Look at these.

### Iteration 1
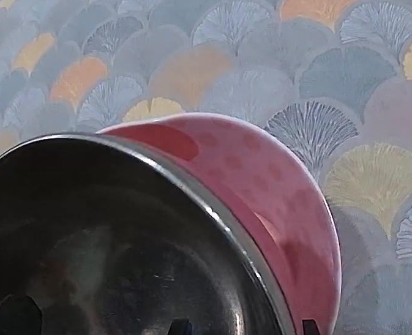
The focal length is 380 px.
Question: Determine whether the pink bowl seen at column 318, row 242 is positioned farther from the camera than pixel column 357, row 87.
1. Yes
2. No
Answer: 2. No


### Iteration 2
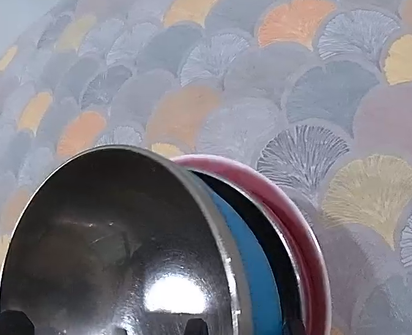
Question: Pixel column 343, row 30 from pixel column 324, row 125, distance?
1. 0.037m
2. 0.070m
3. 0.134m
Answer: 2. 0.070m

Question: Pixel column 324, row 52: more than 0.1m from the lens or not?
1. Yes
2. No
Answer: 1. Yes

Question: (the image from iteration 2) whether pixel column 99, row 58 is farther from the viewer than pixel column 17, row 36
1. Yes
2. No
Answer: 2. No

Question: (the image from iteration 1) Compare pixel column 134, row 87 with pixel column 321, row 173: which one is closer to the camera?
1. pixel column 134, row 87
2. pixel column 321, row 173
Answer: 2. pixel column 321, row 173

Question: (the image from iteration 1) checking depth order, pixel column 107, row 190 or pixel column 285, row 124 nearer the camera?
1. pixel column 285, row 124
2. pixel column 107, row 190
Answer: 2. pixel column 107, row 190

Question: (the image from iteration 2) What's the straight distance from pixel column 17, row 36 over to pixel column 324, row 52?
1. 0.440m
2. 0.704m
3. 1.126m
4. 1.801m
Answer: 1. 0.440m

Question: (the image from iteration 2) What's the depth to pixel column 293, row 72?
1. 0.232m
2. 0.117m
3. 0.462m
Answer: 1. 0.232m

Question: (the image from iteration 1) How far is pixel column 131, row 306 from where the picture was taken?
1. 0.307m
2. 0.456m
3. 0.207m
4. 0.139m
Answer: 4. 0.139m

